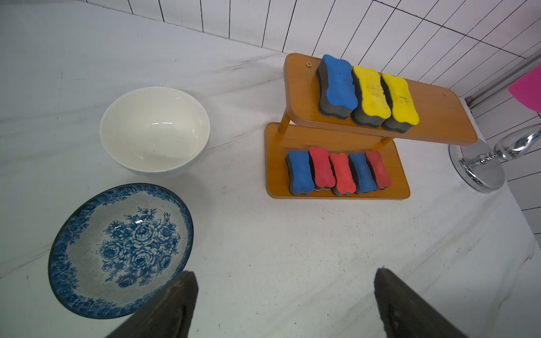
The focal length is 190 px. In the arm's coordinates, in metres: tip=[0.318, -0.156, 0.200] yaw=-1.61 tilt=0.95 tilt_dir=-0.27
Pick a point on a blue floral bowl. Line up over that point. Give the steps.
Blue floral bowl: at (121, 249)
Where the gripper would land: (238, 270)
Error right in the image ≈ -0.137 m
Error up in the image ≈ 0.023 m
Image right, in the arm's axes = (cos(yaw), sin(yaw)) = (cos(-1.61), sin(-1.61)) = (-0.039, -0.999)
Image up, in the arm's axes = (-sin(yaw), cos(yaw)) = (0.999, -0.039)
Move = error right * image right + error up * image up = -0.137 * (-0.039, -0.999) + 0.023 * (0.999, -0.039) = (0.028, 0.136) m
Goal = tip + move = (0.318, -0.156) + (0.028, 0.136) = (0.346, -0.020) m
Distance to move = sqrt(0.028^2 + 0.136^2) = 0.139 m
Lined up to begin with (within 0.02 m)? 0.139 >= 0.02, so no
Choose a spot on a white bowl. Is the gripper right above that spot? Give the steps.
White bowl: at (155, 127)
Where the gripper would land: (238, 270)
Error right in the image ≈ -0.140 m
Error up in the image ≈ 0.183 m
Image right, in the arm's axes = (cos(yaw), sin(yaw)) = (cos(-1.61), sin(-1.61)) = (-0.039, -0.999)
Image up, in the arm's axes = (-sin(yaw), cos(yaw)) = (0.999, -0.039)
Move = error right * image right + error up * image up = -0.140 * (-0.039, -0.999) + 0.183 * (0.999, -0.039) = (0.188, 0.133) m
Goal = tip + move = (0.318, -0.156) + (0.188, 0.133) = (0.506, -0.023) m
Distance to move = sqrt(0.188^2 + 0.133^2) = 0.230 m
Lined up (within 0.02 m)? 0.230 >= 0.02, so no
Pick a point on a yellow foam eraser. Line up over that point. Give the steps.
Yellow foam eraser: at (403, 120)
Where the gripper would land: (238, 270)
Error right in the image ≈ 0.152 m
Error up in the image ≈ 0.144 m
Image right, in the arm's axes = (cos(yaw), sin(yaw)) = (cos(-1.61), sin(-1.61)) = (-0.039, -0.999)
Image up, in the arm's axes = (-sin(yaw), cos(yaw)) = (0.999, -0.039)
Move = error right * image right + error up * image up = 0.152 * (-0.039, -0.999) + 0.144 * (0.999, -0.039) = (0.138, -0.157) m
Goal = tip + move = (0.318, -0.156) + (0.138, -0.157) = (0.456, -0.313) m
Distance to move = sqrt(0.138^2 + (-0.157)^2) = 0.209 m
Lined up to begin with (within 0.02 m)? 0.209 >= 0.02, so no
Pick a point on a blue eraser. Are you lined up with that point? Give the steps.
Blue eraser: at (297, 160)
Where the gripper would land: (238, 270)
Error right in the image ≈ 0.080 m
Error up in the image ≈ 0.152 m
Image right, in the arm's axes = (cos(yaw), sin(yaw)) = (cos(-1.61), sin(-1.61)) = (-0.039, -0.999)
Image up, in the arm's axes = (-sin(yaw), cos(yaw)) = (0.999, -0.039)
Move = error right * image right + error up * image up = 0.080 * (-0.039, -0.999) + 0.152 * (0.999, -0.039) = (0.149, -0.086) m
Goal = tip + move = (0.318, -0.156) + (0.149, -0.086) = (0.467, -0.242) m
Distance to move = sqrt(0.149^2 + (-0.086)^2) = 0.172 m
Lined up (within 0.02 m)? 0.172 >= 0.02, so no
